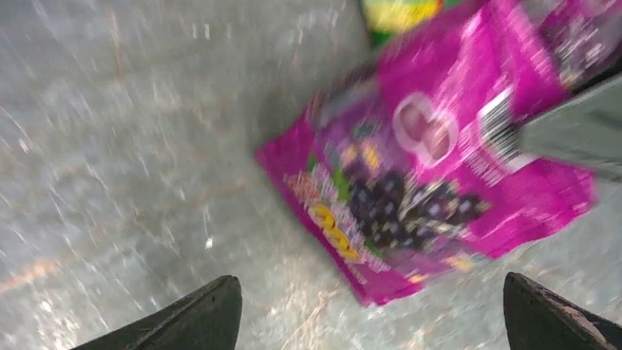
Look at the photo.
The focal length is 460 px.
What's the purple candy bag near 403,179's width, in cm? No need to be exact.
16

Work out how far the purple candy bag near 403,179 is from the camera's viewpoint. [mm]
232

